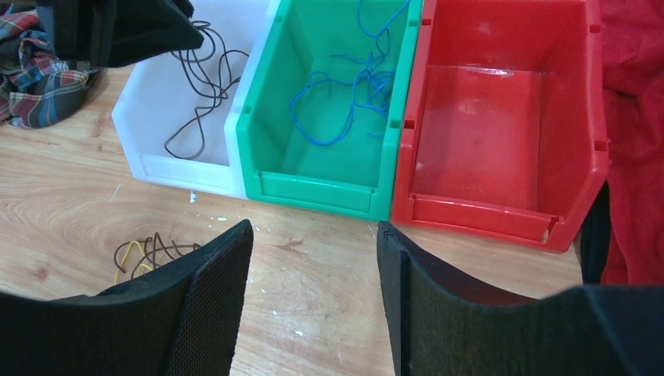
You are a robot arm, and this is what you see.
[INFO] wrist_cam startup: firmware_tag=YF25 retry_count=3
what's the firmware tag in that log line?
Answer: YF25
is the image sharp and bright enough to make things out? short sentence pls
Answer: Yes, the scene is evenly lit and reasonably clear.
Straight-line distance, the red bin at (x=501, y=211) to the green bin at (x=313, y=192), in centimeters?
Answer: 13.5
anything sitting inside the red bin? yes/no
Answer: No, it looks empty.
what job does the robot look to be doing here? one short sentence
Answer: It looks like cables are being sorted into separate coloured bins.
